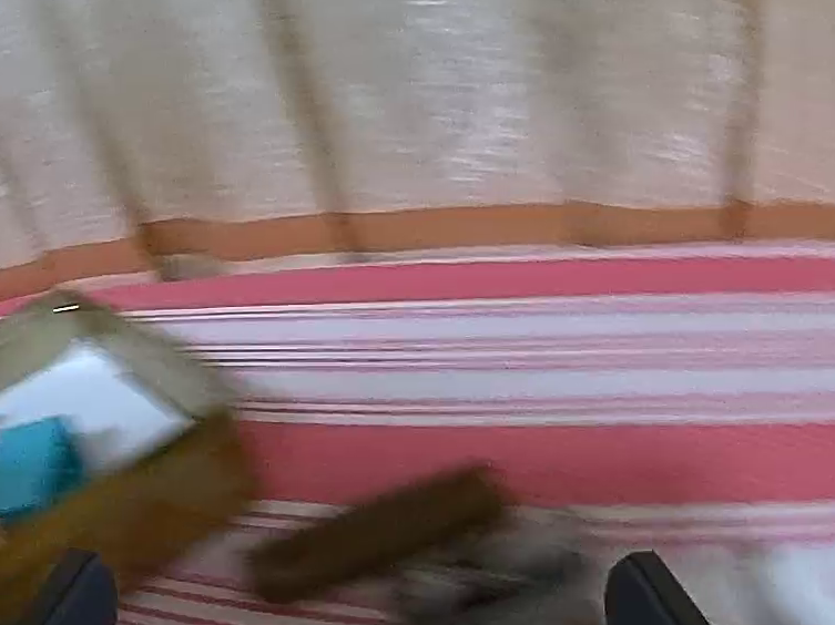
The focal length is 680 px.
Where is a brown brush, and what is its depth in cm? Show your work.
Pixel: (385, 533)
Endpoints: (250, 587), (504, 486)
Size in the image = √((504 - 250)² + (587 - 486)²) = 273 px
Actual size ≈ 9.5 cm
Depth = focal length × actual size / size in the image = 680 × 9.5 / 273 = 23.7 cm
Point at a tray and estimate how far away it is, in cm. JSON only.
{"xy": [141, 505], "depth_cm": 22.9}
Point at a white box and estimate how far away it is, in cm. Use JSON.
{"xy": [812, 611], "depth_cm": 17.4}
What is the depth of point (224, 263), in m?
0.494
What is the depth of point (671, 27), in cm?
33.5
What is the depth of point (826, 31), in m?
0.299
